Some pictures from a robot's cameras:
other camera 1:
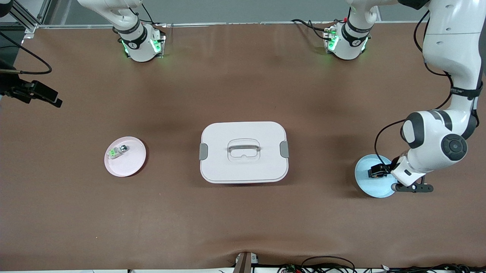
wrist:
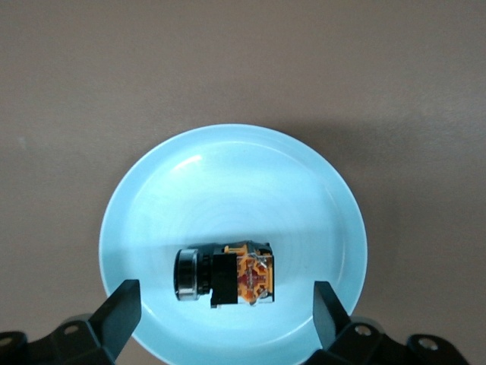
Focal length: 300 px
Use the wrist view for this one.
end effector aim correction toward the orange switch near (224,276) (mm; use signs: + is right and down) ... (-3, -2)
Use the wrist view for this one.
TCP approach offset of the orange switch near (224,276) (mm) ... 25
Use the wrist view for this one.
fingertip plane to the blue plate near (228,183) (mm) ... 49
